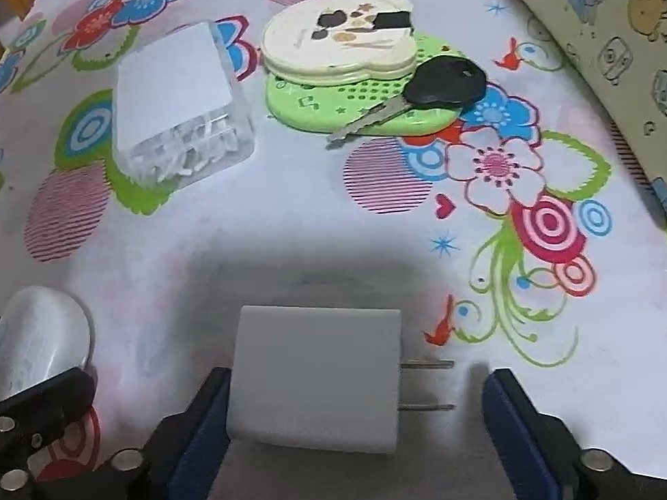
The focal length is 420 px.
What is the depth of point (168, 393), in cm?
13.2
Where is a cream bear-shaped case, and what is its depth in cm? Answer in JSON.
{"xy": [340, 35], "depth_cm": 17.8}
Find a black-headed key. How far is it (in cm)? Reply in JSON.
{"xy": [444, 83], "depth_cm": 16.4}
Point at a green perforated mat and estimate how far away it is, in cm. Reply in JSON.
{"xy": [357, 100], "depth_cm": 17.1}
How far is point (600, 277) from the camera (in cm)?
14.0
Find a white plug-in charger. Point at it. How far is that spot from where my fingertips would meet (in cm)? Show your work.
Where the fingertips would meet: at (364, 382), depth ≈ 12.9 cm
White plug-in charger: at (316, 388), depth ≈ 10.7 cm
Ahead = object depth - fingertip depth = 10.7 - 12.9 = -2.2 cm
Right of the fingertips ≈ -1.3 cm
Down from the fingertips ≈ -0.5 cm
Straight-line distance = sqrt(ahead^2 + right^2 + down^2) = sqrt((-2.2)^2 + (-1.3)^2 + (-0.5)^2) = 2.6 cm
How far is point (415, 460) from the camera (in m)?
0.12
